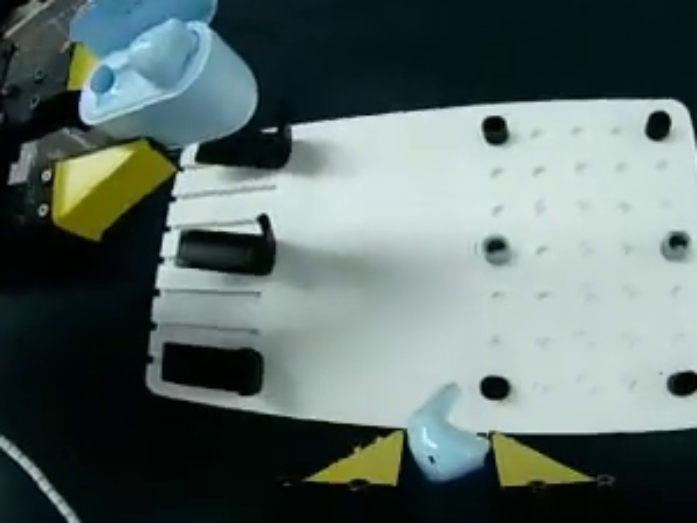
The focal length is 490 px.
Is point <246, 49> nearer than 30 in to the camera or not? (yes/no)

Yes.

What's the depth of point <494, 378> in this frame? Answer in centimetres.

19 cm.

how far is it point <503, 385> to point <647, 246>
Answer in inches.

3 in.

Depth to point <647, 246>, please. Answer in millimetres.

185 mm.

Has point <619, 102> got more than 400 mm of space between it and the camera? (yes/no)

No.

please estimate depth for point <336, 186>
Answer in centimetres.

25 cm.

